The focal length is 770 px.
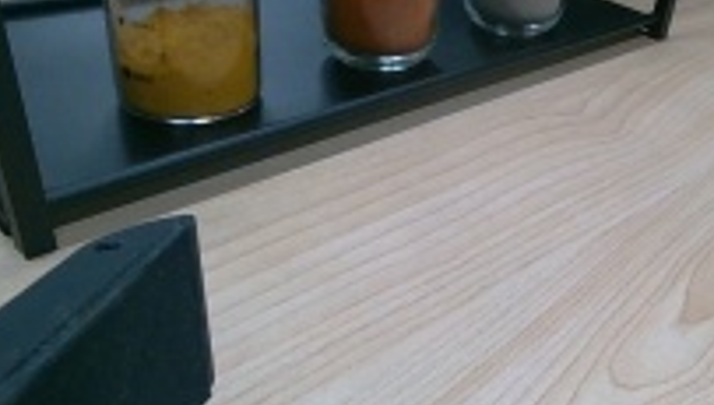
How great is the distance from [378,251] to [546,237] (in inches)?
2.67

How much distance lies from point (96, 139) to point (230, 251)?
9.1 cm

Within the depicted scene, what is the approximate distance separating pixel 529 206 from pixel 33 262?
18.5cm

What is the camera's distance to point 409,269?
27.7 centimetres

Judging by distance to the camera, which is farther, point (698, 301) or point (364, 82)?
point (364, 82)

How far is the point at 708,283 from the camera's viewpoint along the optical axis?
0.274 meters

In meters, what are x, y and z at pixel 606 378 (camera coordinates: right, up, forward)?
(0.078, -0.055, 0.231)

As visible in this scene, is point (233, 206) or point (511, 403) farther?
point (233, 206)

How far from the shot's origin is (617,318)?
0.256 metres

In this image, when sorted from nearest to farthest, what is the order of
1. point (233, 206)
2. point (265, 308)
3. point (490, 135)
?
1. point (265, 308)
2. point (233, 206)
3. point (490, 135)

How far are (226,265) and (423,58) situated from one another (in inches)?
7.60

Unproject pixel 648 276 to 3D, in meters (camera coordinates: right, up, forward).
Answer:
(0.110, -0.028, 0.276)

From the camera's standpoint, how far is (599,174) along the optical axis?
0.341m

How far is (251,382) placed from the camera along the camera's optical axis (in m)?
0.229

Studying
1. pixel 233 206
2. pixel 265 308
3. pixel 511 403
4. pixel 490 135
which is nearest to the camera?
pixel 511 403

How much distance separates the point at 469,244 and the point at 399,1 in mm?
153

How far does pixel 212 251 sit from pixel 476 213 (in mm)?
104

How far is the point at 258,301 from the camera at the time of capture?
0.260 m

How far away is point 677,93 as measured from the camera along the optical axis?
0.429 metres

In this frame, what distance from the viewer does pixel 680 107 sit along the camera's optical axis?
1.344 feet

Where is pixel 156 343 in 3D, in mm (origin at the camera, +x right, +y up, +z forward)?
(-20, -15, 84)

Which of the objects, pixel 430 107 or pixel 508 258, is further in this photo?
pixel 430 107

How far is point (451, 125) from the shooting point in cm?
37.8
